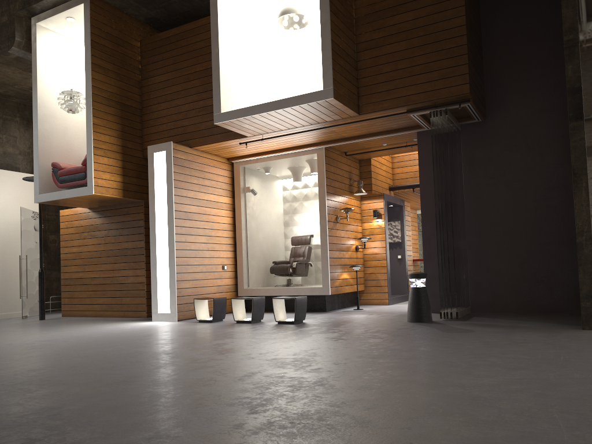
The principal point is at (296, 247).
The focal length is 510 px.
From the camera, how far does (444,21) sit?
7072 millimetres

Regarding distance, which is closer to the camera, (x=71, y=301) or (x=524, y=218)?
(x=524, y=218)

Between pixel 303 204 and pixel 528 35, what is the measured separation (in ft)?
17.8

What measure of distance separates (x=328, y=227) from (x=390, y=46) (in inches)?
129

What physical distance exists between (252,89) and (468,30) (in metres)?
3.46

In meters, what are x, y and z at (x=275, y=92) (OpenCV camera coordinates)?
(-0.37, -2.80, 9.21)

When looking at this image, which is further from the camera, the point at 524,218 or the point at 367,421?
the point at 524,218

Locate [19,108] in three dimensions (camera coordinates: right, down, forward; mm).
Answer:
(-6629, -3322, 12270)

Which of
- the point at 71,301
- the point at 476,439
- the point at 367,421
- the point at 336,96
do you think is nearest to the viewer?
the point at 476,439

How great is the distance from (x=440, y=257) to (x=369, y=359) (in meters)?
3.46

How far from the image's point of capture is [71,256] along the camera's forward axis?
1072 centimetres

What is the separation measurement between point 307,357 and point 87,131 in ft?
21.0

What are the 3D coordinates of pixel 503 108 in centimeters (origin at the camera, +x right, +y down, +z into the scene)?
(325, -217, 800)

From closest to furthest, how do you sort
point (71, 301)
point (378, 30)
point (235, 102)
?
point (378, 30) → point (235, 102) → point (71, 301)

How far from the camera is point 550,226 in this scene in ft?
25.1

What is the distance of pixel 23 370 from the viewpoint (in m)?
4.46

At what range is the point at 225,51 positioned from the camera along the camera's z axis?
7917 mm

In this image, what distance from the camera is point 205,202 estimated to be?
9511 mm

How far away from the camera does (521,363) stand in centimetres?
391

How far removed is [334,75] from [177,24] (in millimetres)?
4790

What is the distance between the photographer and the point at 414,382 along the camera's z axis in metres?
3.43

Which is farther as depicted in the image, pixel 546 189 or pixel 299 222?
pixel 299 222

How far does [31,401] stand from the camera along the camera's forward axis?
3.31m
